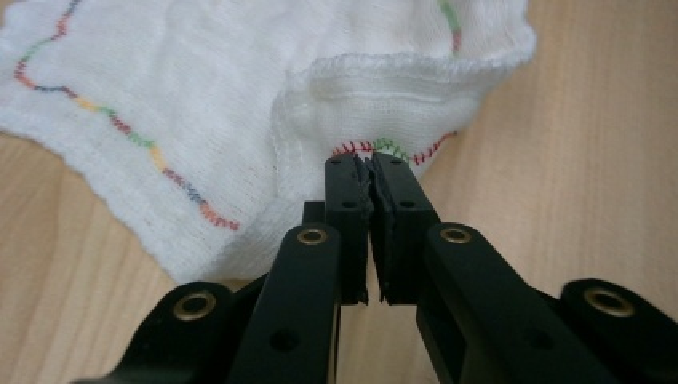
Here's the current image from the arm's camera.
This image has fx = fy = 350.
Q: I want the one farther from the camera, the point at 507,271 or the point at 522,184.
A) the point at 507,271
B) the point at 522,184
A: B
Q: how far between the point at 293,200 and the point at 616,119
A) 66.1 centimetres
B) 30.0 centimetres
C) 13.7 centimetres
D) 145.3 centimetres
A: C
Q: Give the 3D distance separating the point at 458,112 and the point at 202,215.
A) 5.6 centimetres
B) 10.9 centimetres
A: B
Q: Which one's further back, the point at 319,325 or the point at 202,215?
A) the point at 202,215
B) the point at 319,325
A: A
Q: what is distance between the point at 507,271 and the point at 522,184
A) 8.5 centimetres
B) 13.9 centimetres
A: A
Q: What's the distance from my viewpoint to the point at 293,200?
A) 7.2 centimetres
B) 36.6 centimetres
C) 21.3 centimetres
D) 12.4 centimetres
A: D
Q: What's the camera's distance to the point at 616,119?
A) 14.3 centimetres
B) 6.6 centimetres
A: A
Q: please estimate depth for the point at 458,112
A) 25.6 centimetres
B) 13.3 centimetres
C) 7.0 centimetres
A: B
